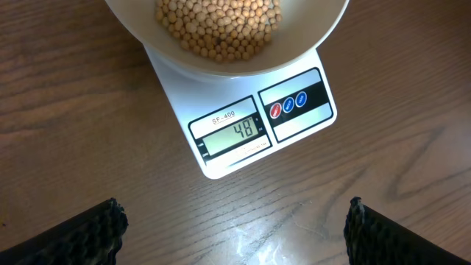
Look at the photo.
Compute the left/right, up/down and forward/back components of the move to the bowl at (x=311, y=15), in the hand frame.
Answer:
right 5.8 cm; up 7.3 cm; forward 13.4 cm
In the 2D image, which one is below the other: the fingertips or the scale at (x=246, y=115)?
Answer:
the fingertips
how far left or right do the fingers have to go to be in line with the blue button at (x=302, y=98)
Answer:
right 6.5 cm
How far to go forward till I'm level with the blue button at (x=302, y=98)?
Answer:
16.0 cm
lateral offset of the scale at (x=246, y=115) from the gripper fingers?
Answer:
right 0.9 cm
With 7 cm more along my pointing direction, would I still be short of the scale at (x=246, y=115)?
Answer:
yes
